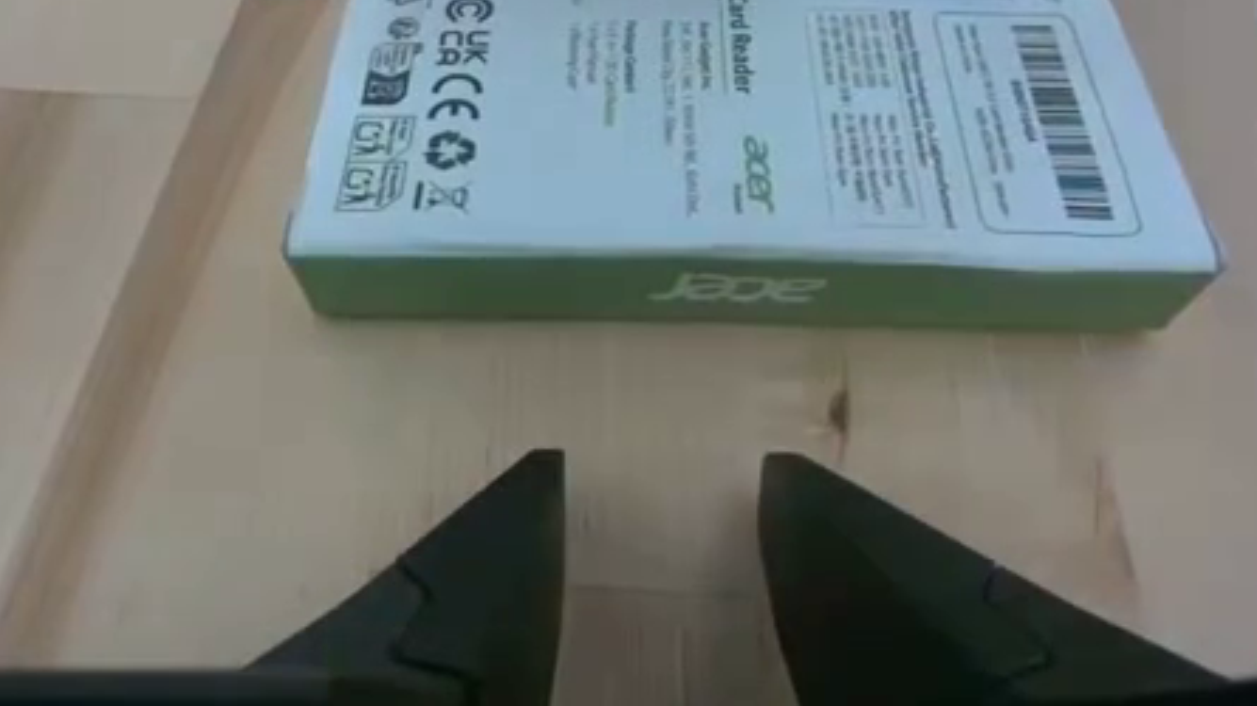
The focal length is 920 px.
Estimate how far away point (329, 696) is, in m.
0.036
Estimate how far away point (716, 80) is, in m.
0.120
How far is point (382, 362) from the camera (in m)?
0.120
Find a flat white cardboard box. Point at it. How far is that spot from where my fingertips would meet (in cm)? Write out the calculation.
Where the fingertips would meet: pixel (668, 482), depth ~ 10.9 cm
Flat white cardboard box: pixel (747, 97), depth ~ 11.8 cm
Ahead = object depth - fingertip depth = 11.8 - 10.9 = 0.9 cm
Right of the fingertips ~ 1.1 cm
Down from the fingertips ~ -4.8 cm
Distance = sqrt(ahead**2 + right**2 + down**2) = sqrt(0.9**2 + 1.1**2 + (-4.8)**2) = 5.0 cm
